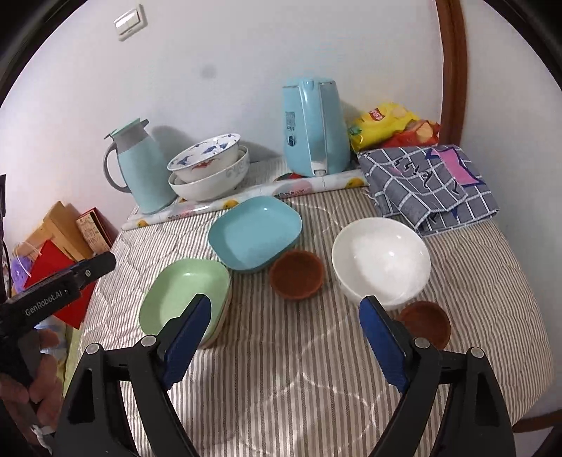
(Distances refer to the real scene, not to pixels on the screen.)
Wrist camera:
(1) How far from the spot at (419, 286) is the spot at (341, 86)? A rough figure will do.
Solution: 19 inches
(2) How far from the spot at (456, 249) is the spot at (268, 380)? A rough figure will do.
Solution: 13 inches
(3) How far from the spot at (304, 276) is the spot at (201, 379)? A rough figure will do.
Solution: 8 inches
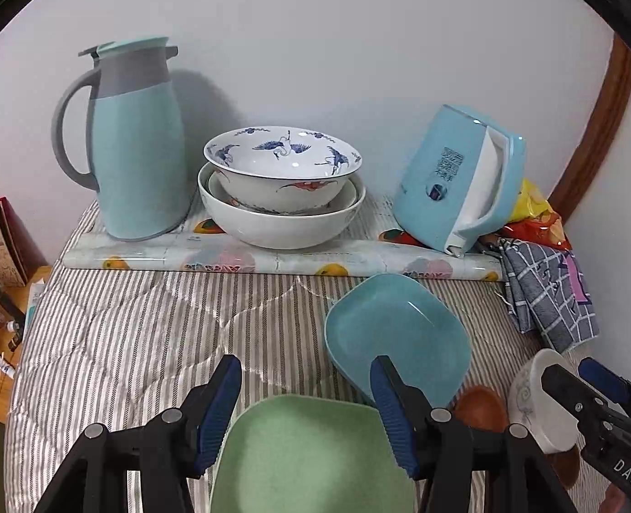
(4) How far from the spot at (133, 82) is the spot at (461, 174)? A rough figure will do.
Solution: 15 inches
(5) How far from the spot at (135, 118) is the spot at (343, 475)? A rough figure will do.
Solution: 15 inches
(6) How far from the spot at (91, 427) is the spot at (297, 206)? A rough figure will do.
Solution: 10 inches
